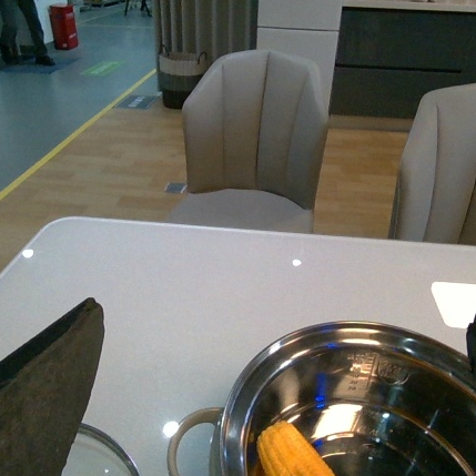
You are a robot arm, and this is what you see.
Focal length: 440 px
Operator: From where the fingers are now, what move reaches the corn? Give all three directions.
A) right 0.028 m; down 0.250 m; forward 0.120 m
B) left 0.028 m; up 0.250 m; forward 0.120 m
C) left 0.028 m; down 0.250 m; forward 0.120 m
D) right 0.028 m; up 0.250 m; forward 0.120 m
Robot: A)
